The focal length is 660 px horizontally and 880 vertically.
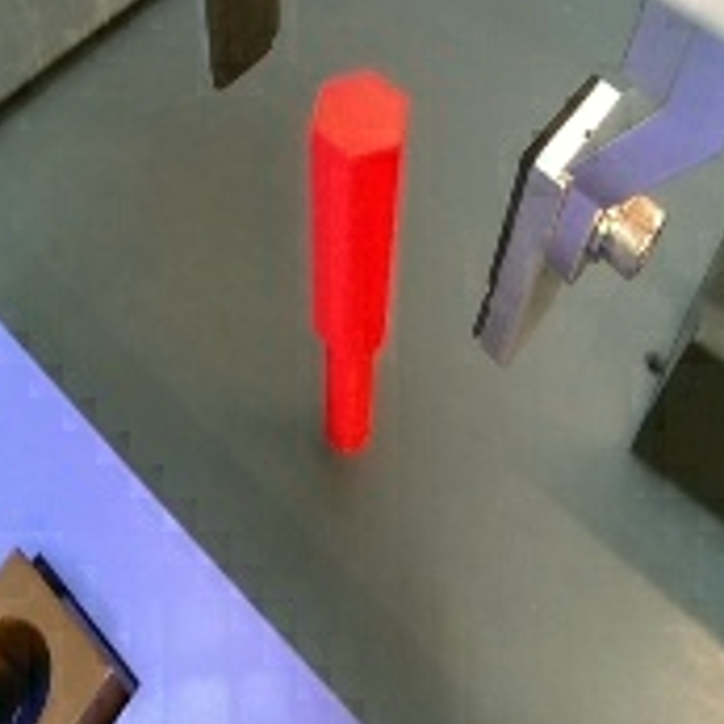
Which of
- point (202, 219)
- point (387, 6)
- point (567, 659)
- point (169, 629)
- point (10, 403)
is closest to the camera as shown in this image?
point (169, 629)

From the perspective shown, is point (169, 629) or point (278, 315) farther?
point (278, 315)

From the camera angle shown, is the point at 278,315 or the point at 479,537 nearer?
the point at 479,537

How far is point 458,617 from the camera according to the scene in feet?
0.64

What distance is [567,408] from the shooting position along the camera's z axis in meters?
0.23

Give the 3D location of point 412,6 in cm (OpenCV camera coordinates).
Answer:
(2.6, -13.7, 33.1)

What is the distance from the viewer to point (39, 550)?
141mm

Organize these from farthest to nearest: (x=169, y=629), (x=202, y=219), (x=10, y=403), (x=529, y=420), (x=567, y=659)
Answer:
(x=202, y=219) > (x=529, y=420) > (x=567, y=659) > (x=10, y=403) > (x=169, y=629)

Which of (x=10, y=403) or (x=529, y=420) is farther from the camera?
(x=529, y=420)

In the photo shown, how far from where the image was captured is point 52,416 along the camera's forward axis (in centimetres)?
15.6

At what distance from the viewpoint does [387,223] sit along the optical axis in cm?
15.0

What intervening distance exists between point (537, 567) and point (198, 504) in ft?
0.34

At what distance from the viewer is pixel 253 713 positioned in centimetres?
13.0

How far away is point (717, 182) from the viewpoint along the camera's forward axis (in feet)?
0.93

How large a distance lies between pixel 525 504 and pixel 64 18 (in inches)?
10.11

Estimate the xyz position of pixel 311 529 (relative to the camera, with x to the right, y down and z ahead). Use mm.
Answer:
(-16, 39, 205)

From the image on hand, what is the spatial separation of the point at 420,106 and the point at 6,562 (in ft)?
0.74

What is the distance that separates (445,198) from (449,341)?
0.06 m

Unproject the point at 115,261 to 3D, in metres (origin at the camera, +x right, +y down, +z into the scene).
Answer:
(-0.096, -0.029, 0.247)

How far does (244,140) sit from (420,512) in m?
0.15

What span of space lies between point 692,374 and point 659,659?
61 millimetres

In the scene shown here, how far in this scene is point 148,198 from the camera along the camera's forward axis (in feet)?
0.86

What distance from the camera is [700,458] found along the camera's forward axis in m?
0.20
